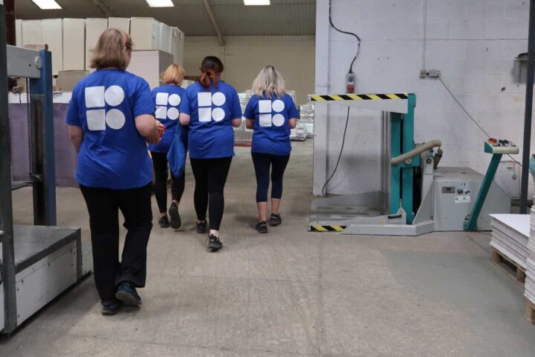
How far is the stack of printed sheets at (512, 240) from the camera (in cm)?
330.3
